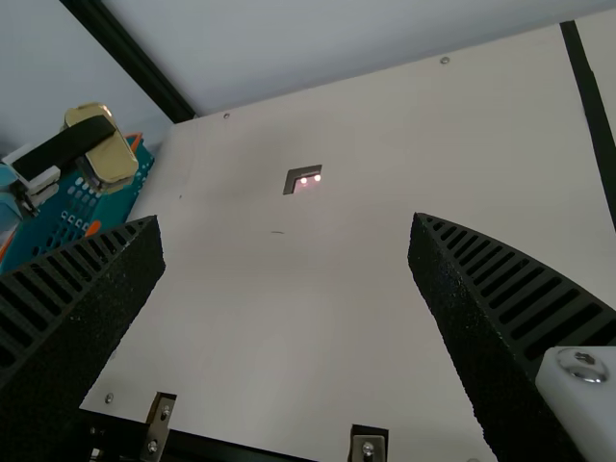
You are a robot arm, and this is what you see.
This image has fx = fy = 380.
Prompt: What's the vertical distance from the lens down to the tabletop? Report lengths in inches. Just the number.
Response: 16.4

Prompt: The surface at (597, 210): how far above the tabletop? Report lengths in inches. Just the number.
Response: 0.0

